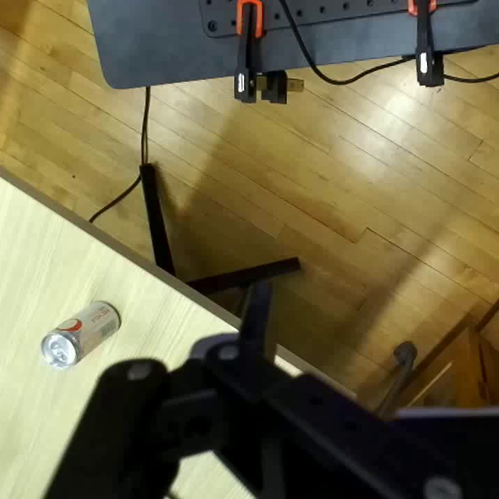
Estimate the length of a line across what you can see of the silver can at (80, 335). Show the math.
Real span ≈ 5.1 cm
Opposite edges: (68, 319), (91, 349)
Apparent span = √((91 − 68)² + (349 − 319)²) = 38 px
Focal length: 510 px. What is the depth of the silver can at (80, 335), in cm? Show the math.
Depth = focal length × real span ÷ apparent span = 510 × 5.1 ÷ 38 = 68.4 cm
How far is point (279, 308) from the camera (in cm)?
142.9
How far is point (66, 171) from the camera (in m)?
1.375
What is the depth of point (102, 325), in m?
0.724
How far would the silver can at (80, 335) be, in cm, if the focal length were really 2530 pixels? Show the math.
Depth = focal length × real span ÷ apparent span = 2530 × 5.1 ÷ 38 = 339.6 cm
